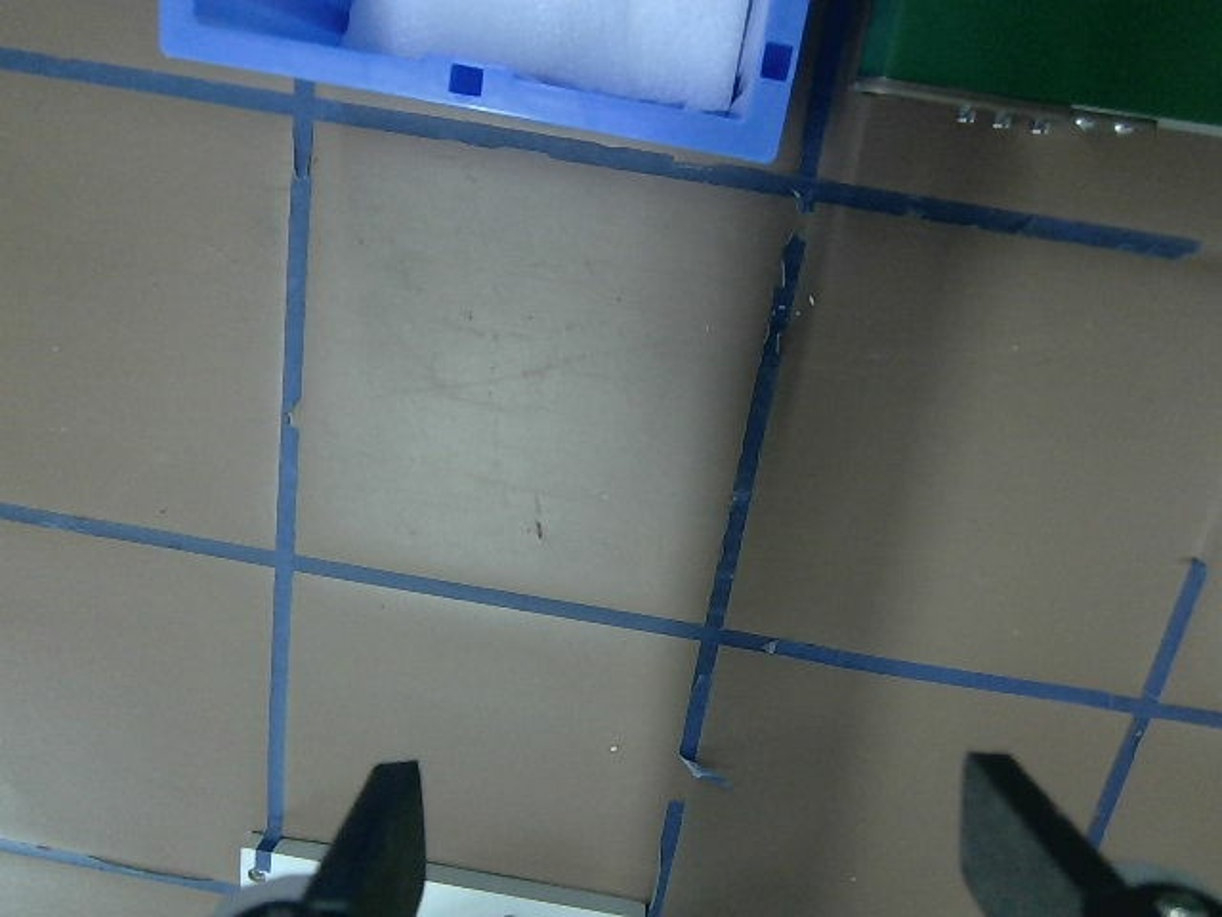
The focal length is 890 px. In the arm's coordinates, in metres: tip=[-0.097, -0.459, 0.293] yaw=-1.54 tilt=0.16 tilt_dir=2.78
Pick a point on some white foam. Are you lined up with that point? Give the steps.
White foam: at (669, 52)
Going straight down, the gripper lands at: (680, 419)
Error right in the picture ≈ -0.004 m
Error up in the picture ≈ 0.165 m
Picture right, in the arm's axes = (cos(yaw), sin(yaw)) = (cos(-1.54), sin(-1.54)) = (0.031, -1.000)
Picture up, in the arm's axes = (-sin(yaw), cos(yaw)) = (1.000, 0.031)
Move = error right × picture right + error up × picture up = -0.004 × (0.031, -1.000) + 0.165 × (1.000, 0.031) = (0.165, 0.009) m
Goal = tip + move = (-0.097, -0.459) + (0.165, 0.009) = (0.068, -0.450) m
Length of the move = √(0.165² + 0.009²) = 0.165 m
Lined up (within 0.02 m)? 0.165 ≥ 0.02, so no
